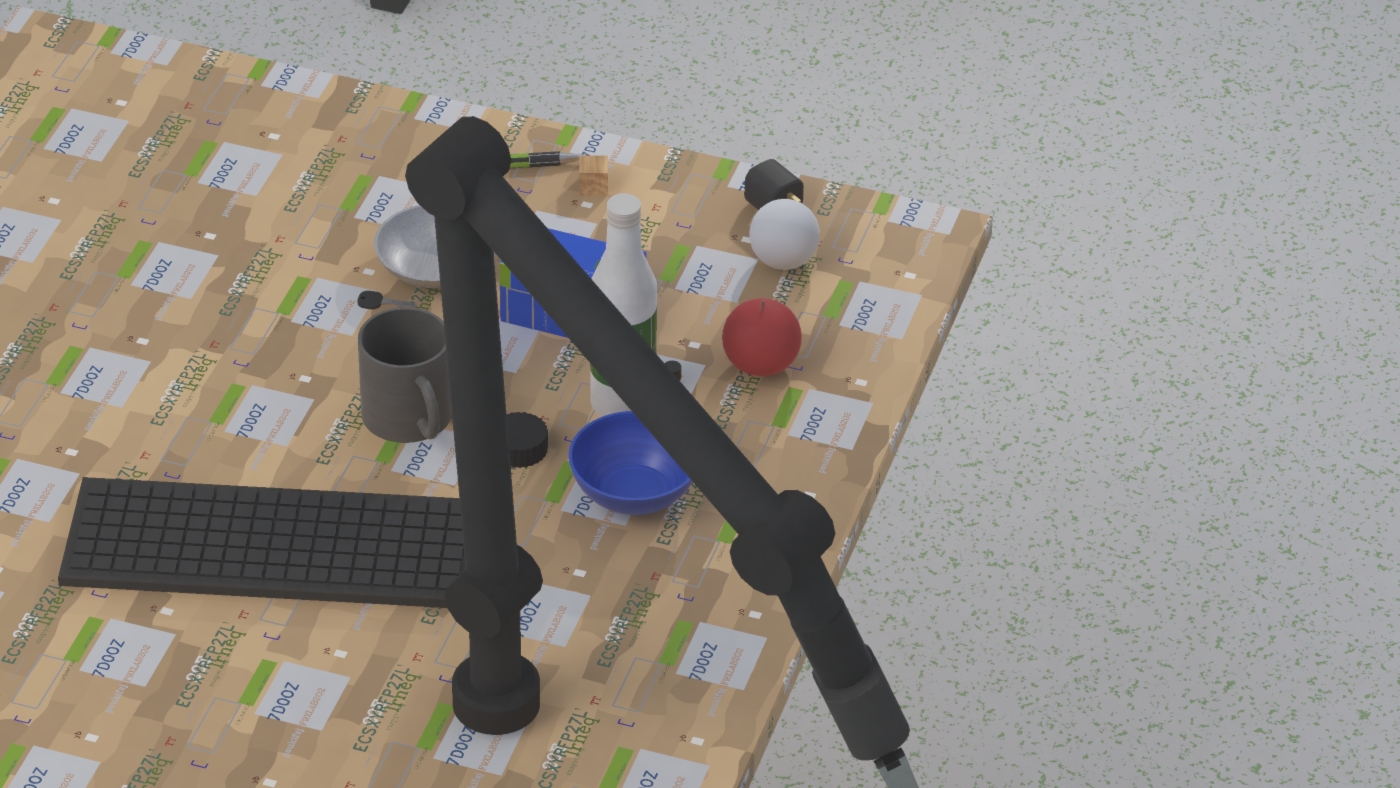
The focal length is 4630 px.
the bowl at <625, 466> camera depth (centimetres): 416
d(the plug at <771, 184>, the mug at <404, 375>) (centimetres): 47
lens-to-key at <378, 300> distance (centimetres): 433
3D distance between the key at <378, 300> and the spot at pixel <1084, 566> (centimetres): 102
the bowl at <625, 466> to the spot at pixel <156, 327> straight line (centimetres): 48
Distance (the spot at pixel <465, 663>, the spot at pixel <427, 253>) (centimetres): 58
